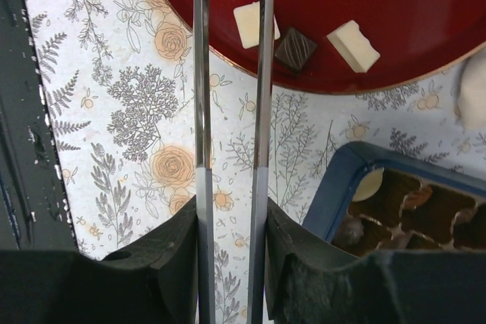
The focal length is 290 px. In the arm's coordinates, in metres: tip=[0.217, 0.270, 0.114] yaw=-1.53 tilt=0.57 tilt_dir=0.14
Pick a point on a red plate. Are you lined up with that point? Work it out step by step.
Red plate: at (424, 33)
Going straight down, the gripper lands at: (241, 147)
Gap right in the picture ≈ 0.135 m
Gap up in the picture ≈ 0.090 m
Picture right, in the arm's axes = (cos(yaw), sin(yaw)) = (cos(-1.53), sin(-1.53)) = (0.041, -0.999)
Picture up, in the arm's axes = (-sin(yaw), cos(yaw)) = (0.999, 0.041)
Move = gap right × picture right + gap up × picture up = 0.135 × (0.041, -0.999) + 0.090 × (0.999, 0.041) = (0.095, -0.131) m
Target = tip + move = (0.217, 0.270) + (0.095, -0.131) = (0.312, 0.139) m
Distance to move = √(0.095² + (-0.131)²) = 0.162 m
Lined up (within 0.02 m)? 0.162 ≥ 0.02, so no
